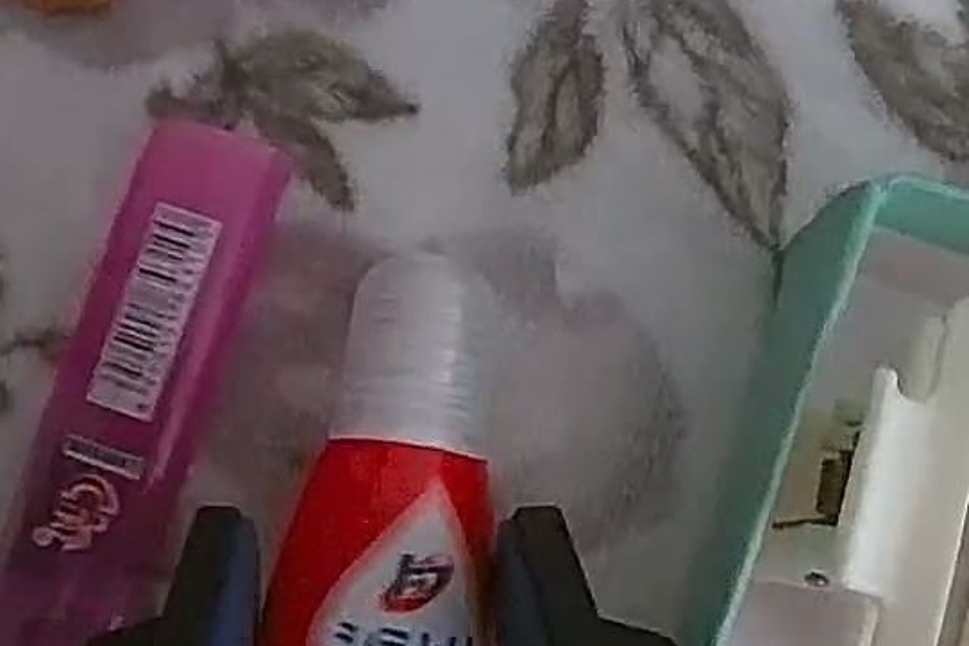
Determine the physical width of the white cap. 1.7 centimetres, roughly.
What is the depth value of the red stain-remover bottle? 10.9 centimetres from the camera.
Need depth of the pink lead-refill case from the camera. The camera is 12.9 centimetres from the pink lead-refill case.
